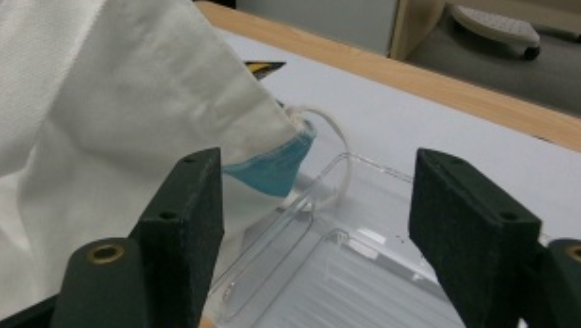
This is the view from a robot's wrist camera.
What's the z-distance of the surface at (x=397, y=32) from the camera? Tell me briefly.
The range from the camera to the surface at (x=397, y=32) is 149.8 centimeters.
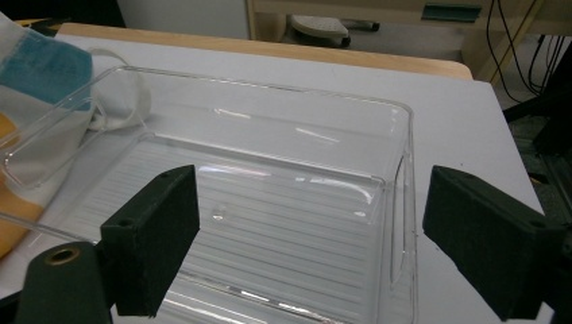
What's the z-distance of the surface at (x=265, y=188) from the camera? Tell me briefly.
The range from the camera to the surface at (x=265, y=188) is 25.6 centimeters.
